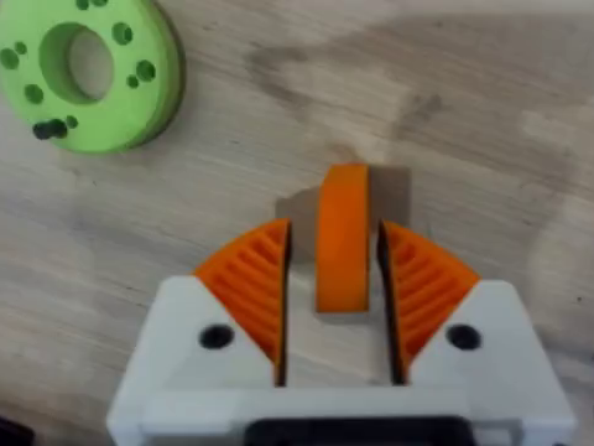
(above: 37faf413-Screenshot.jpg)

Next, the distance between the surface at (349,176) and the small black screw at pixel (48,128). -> About 15.2 cm.
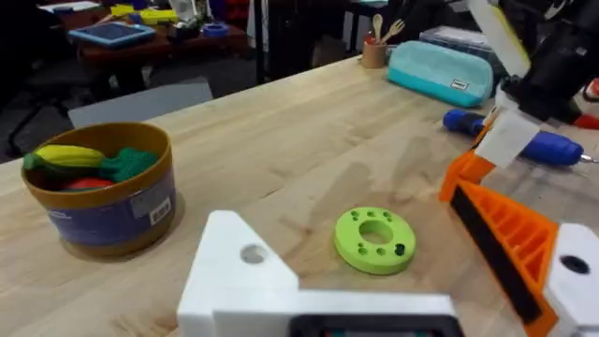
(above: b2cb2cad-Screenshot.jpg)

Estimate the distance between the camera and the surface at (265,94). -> It's 71.9 cm away.
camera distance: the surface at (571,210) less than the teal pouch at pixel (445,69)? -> Yes.
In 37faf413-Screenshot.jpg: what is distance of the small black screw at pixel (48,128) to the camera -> I'd estimate 23.4 cm.
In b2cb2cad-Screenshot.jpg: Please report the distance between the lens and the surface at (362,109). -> Somewhere near 66.8 cm.
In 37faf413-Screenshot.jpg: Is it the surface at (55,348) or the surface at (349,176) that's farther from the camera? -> My answer is the surface at (55,348).
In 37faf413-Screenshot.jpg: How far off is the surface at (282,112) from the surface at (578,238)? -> It comes to 17.4 cm.
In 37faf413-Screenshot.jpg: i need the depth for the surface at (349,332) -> Maybe 27.6 cm.
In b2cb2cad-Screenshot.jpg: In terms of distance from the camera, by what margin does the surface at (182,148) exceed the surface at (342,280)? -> It's 19.2 cm deeper.
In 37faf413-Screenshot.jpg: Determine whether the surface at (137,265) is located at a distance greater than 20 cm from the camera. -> Yes.
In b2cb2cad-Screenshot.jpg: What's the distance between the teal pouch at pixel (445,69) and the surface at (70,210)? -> That's roughly 68.3 cm.
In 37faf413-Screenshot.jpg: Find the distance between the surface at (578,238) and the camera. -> That's 23.6 cm.
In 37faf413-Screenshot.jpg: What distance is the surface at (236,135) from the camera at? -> It's about 24.9 cm away.
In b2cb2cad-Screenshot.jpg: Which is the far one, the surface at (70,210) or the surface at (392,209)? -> It's the surface at (392,209).
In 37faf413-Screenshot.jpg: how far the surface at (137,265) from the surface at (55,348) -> That's roughly 9.2 cm.
